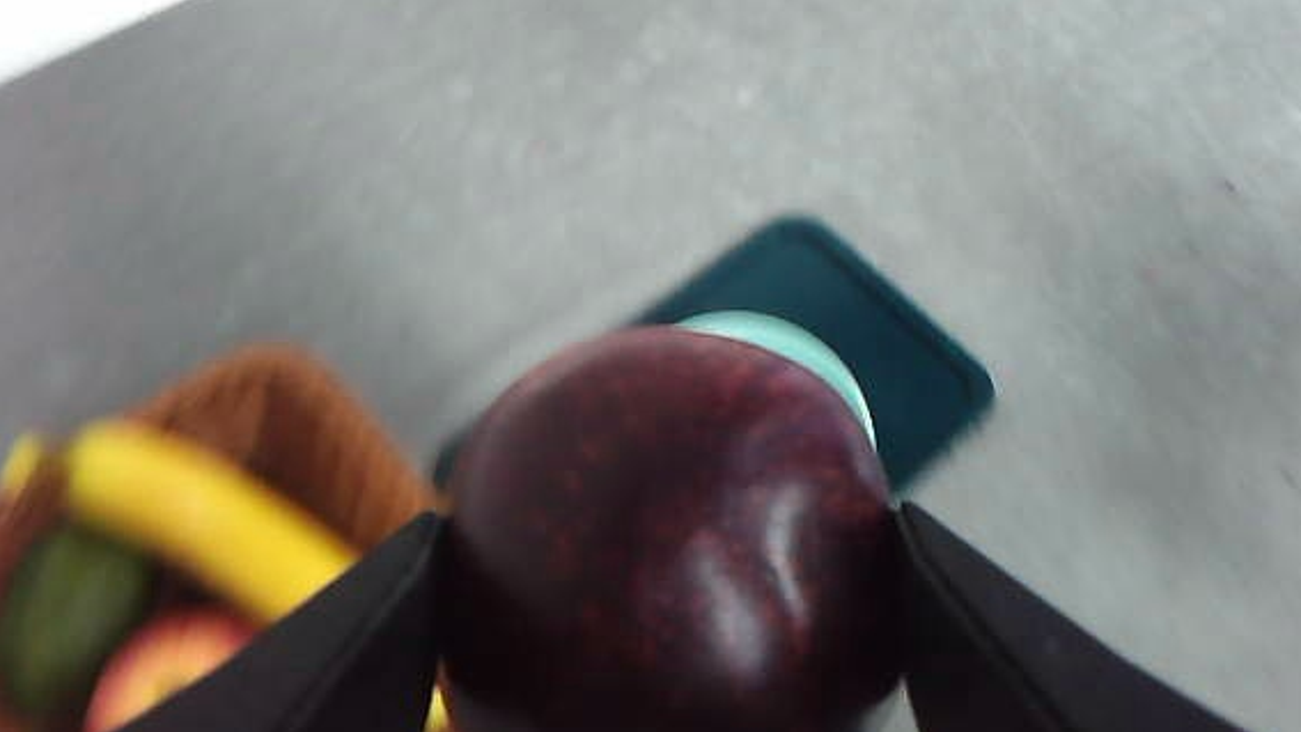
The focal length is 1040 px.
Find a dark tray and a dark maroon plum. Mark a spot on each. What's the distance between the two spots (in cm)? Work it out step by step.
Dark tray: at (886, 356), depth ≈ 57.0 cm
Dark maroon plum: at (675, 577), depth ≈ 10.1 cm
Offset across the image ≈ 11.7 cm
Depth offset = 57.0 − 10.1 = 46.9 cm
Straight-line distance = √(offset across the image² + depth offset²) = √(11.7² + 46.9²) = 48.3 cm
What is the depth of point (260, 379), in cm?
46.9
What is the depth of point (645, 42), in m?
0.684
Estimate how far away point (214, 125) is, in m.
0.616
